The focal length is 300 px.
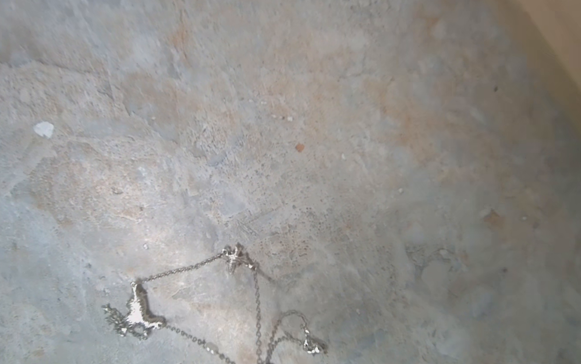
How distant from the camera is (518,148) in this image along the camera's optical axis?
139mm

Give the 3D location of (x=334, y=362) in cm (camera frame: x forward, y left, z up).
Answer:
(14.1, -2.1, -8.2)

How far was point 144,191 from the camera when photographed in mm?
134

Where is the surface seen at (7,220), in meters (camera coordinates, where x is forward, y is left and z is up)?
(0.132, 0.140, -0.018)

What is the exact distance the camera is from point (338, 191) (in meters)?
0.14

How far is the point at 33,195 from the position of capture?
0.13 meters

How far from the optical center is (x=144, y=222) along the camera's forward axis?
0.14 meters

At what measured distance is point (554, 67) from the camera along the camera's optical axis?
13.0 cm

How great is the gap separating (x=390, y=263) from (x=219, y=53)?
117 mm

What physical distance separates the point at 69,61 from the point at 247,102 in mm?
84

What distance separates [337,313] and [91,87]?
0.494ft

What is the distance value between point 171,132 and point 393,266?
117 millimetres

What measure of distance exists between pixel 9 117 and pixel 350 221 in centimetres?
16.7

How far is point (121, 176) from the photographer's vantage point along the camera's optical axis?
0.13m

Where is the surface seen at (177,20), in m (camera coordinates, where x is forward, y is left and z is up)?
(0.132, 0.051, 0.066)

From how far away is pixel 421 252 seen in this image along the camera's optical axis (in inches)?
5.52

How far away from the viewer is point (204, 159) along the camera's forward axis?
0.442 ft

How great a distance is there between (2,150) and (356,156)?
0.550 feet
